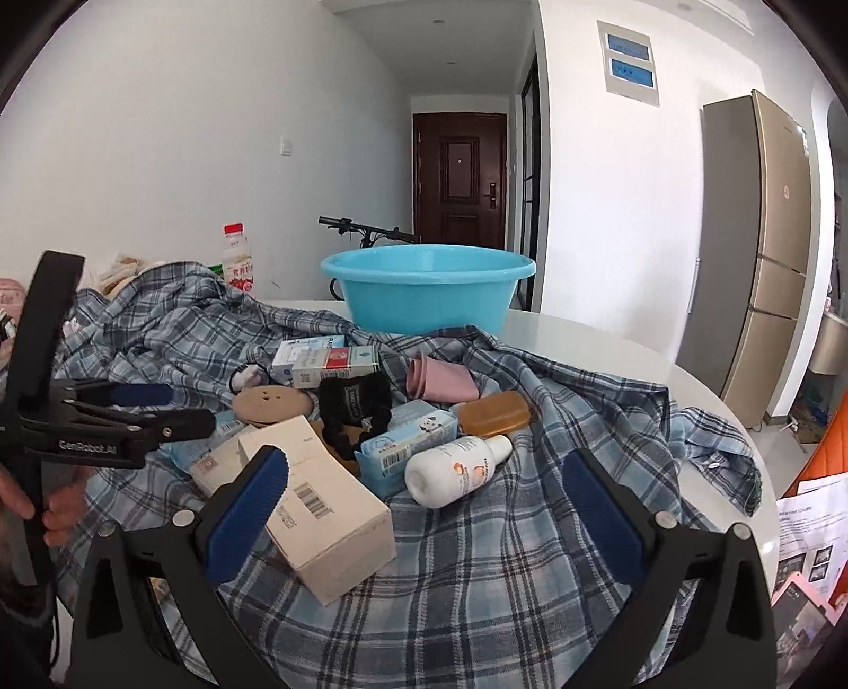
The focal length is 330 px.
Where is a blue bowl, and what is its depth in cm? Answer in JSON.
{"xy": [404, 288], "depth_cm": 34.3}
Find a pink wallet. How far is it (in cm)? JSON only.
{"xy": [434, 381], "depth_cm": 31.1}
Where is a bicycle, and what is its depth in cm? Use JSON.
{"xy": [345, 226], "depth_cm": 140.0}
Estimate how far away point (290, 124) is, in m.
1.220
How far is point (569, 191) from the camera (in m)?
1.332
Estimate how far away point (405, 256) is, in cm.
57.8
